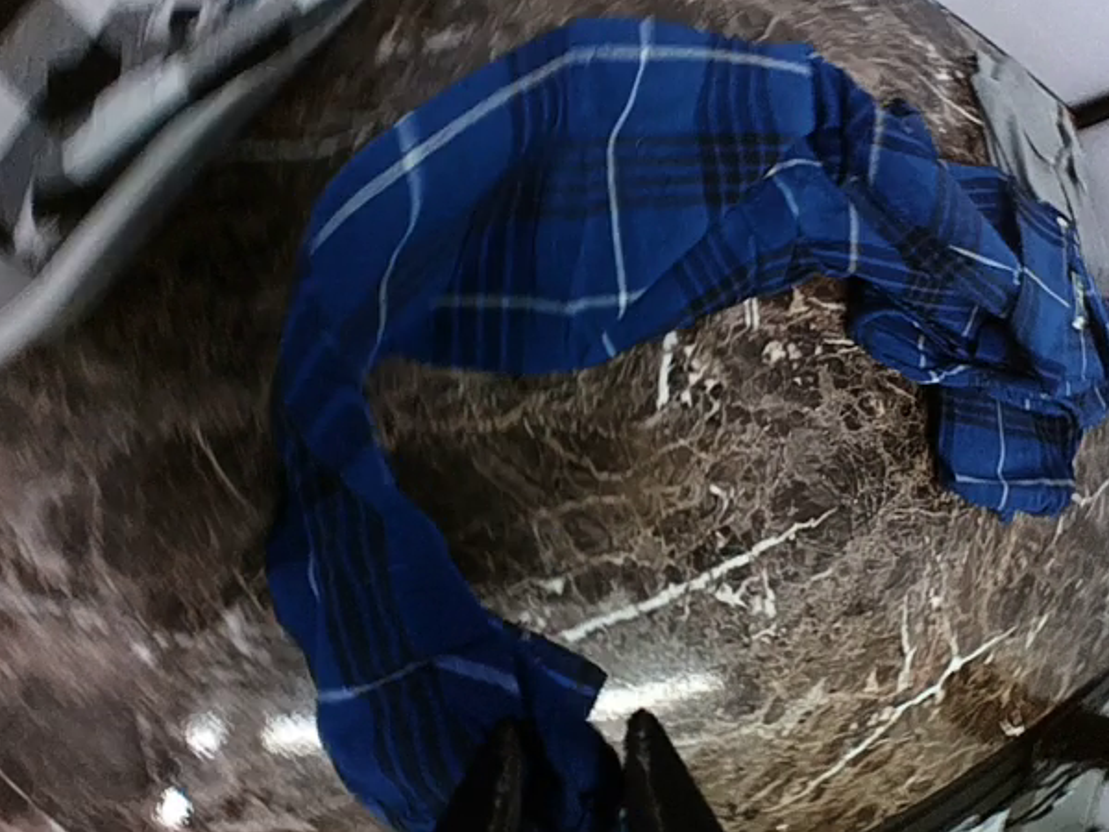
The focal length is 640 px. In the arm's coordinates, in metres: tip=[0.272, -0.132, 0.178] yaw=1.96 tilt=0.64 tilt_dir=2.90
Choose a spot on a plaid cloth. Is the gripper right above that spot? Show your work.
Plaid cloth: at (627, 180)
Going straight down, the gripper lands at: (406, 574)
Gap right in the image ≈ 0.082 m
Gap up in the image ≈ 0.160 m
Image right, in the arm's axes = (cos(yaw), sin(yaw)) = (cos(1.96), sin(1.96)) = (-0.379, 0.925)
Image up, in the arm's axes = (-sin(yaw), cos(yaw)) = (-0.925, -0.379)
Move = gap right × image right + gap up × image up = 0.082 × (-0.379, 0.925) + 0.160 × (-0.925, -0.379) = (-0.179, 0.015) m
Target = tip + move = (0.272, -0.132) + (-0.179, 0.015) = (0.093, -0.117) m
Length of the move = √((-0.179)² + 0.015²) = 0.180 m
Lined up (within 0.02 m)? 0.180 ≥ 0.02, so no
